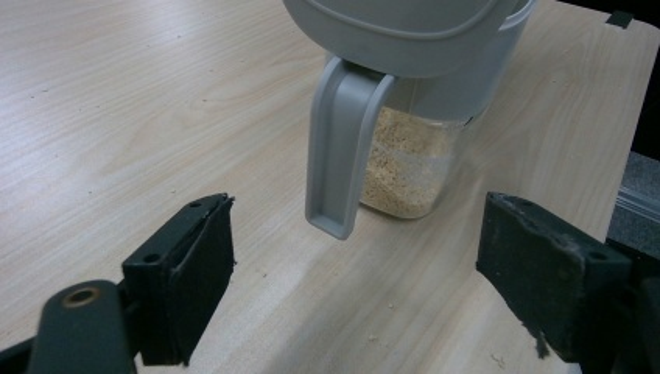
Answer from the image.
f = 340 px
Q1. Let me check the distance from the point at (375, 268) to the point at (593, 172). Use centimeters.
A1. Straight line: 16.4 centimeters.

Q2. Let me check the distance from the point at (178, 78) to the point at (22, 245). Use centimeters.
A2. Straight line: 16.0 centimeters.

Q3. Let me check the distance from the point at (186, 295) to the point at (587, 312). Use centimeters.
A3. Straight line: 8.0 centimeters.

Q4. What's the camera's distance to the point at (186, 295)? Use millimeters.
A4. The point at (186, 295) sits about 72 millimeters away.

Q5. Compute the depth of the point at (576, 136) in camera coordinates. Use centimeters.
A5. About 24.1 centimeters from the camera.

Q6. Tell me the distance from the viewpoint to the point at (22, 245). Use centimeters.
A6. It's about 16.6 centimeters away.

